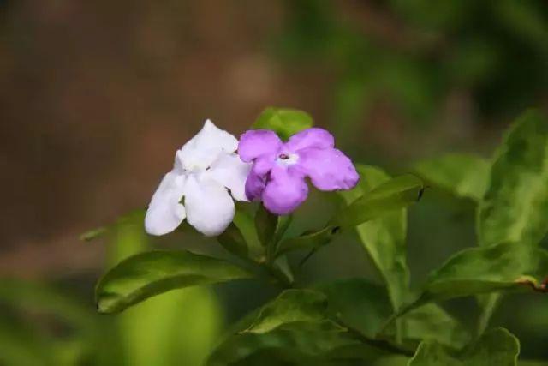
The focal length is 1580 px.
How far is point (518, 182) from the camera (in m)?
0.580
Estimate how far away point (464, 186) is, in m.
0.641
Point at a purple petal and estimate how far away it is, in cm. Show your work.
Pixel: (328, 169)
Edge pixels: (299, 156), (357, 181)
Apparent size = √((357 - 299)² + (181 - 156)²) = 63 px
Real size ≈ 2.0 cm
Distance = focal length · real size / apparent size = 1580 · 2.0 / 63 = 50.2 cm
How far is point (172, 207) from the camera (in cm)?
50.7
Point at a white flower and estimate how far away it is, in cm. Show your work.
Pixel: (200, 185)
Edge pixels: (163, 234), (235, 137)
Apparent size = √((235 - 163)² + (234 - 137)²) = 121 px
Real size ≈ 3.9 cm
Distance = focal length · real size / apparent size = 1580 · 3.9 / 121 = 50.9 cm
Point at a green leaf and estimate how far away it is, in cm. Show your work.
Pixel: (160, 276)
Edge pixels: (95, 291), (246, 271)
Apparent size = √((246 - 95)² + (291 - 271)²) = 152 px
Real size ≈ 5.0 cm
Distance = focal length · real size / apparent size = 1580 · 5.0 / 152 = 52.0 cm
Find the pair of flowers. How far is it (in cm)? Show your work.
Pixel: (244, 177)
Edge pixels: (151, 199), (343, 154)
Apparent size = √((343 - 151)² + (199 - 154)²) = 197 px
Real size ≈ 6.3 cm
Distance = focal length · real size / apparent size = 1580 · 6.3 / 197 = 50.5 cm
